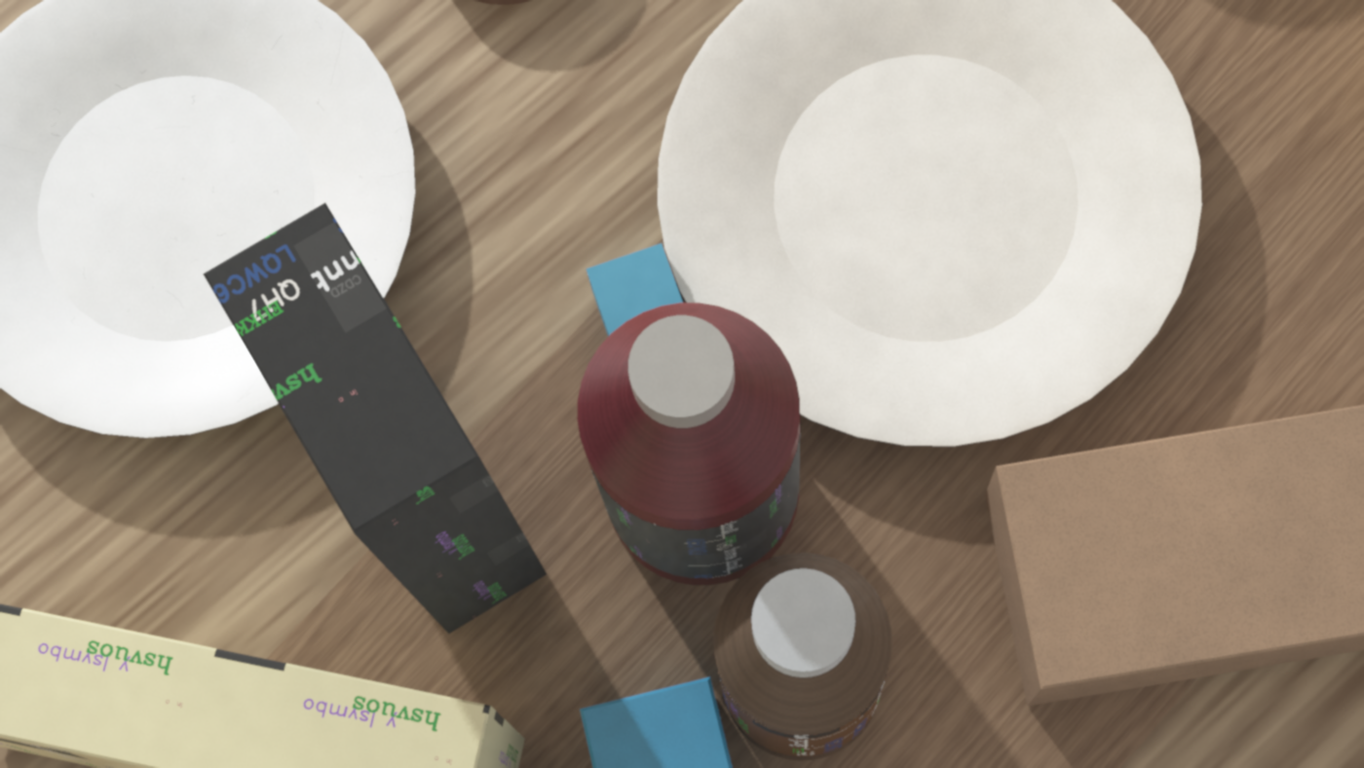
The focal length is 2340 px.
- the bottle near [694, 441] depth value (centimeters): 68.3
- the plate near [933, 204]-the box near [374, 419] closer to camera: box
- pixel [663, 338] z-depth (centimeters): 66.6
